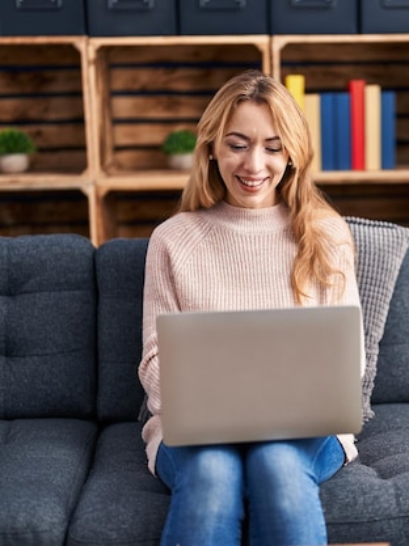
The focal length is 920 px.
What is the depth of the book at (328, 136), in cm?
292.8
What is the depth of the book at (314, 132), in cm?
290.8
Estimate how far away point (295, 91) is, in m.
2.885
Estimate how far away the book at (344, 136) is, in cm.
293.4
